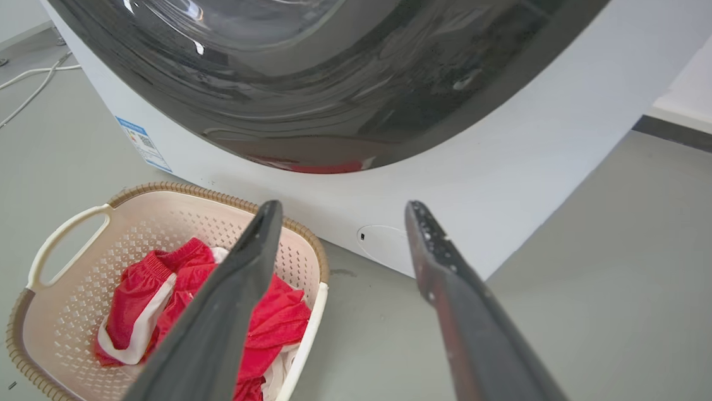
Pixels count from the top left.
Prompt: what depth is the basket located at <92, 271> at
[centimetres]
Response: 38.5 cm

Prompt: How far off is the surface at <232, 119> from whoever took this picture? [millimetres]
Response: 305 mm

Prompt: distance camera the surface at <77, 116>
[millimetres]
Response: 701 mm

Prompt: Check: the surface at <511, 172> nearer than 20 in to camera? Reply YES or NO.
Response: YES

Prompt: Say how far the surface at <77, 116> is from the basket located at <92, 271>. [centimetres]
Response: 55.3 cm

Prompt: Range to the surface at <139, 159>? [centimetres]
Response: 62.4 cm

